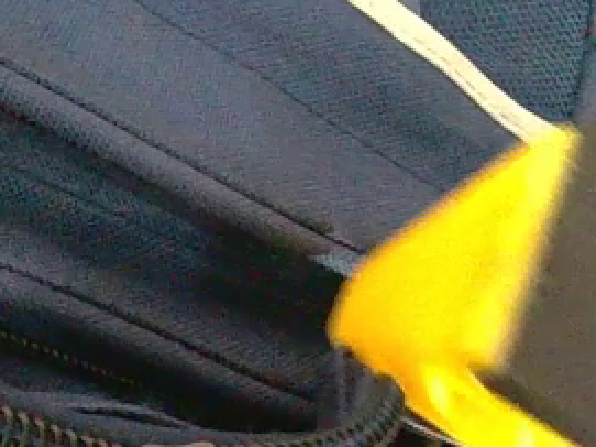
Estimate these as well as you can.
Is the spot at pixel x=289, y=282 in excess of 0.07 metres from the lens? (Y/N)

Y

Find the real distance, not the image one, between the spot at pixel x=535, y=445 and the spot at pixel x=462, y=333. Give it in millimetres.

about 14 millimetres

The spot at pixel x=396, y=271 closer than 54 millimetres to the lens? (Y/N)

N

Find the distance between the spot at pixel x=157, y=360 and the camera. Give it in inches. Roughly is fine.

about 5 inches

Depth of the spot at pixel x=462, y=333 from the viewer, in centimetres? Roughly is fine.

about 9 centimetres

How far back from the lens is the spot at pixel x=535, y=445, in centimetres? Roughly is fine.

about 9 centimetres

